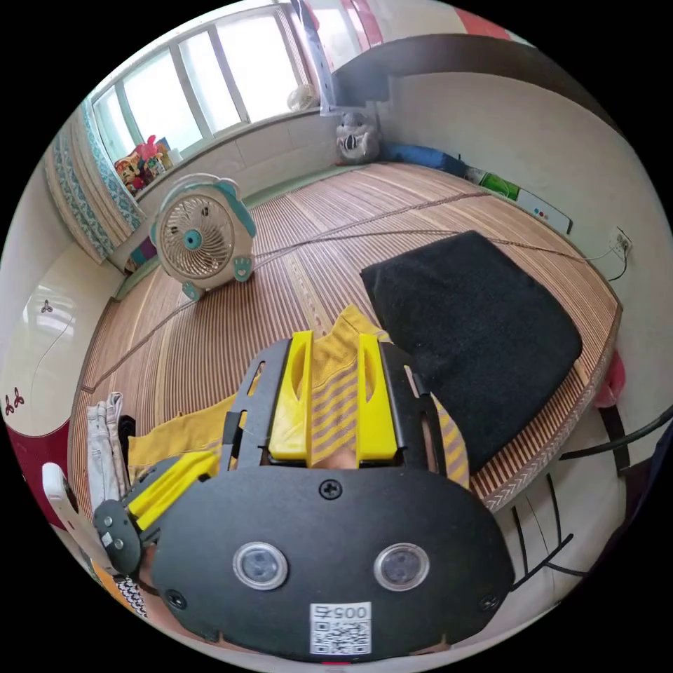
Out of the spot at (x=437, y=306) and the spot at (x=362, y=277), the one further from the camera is the spot at (x=362, y=277).
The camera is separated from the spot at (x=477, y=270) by 0.380 m.
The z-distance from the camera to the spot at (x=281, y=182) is 1.416 m.
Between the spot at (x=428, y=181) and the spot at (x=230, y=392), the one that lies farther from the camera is the spot at (x=428, y=181).
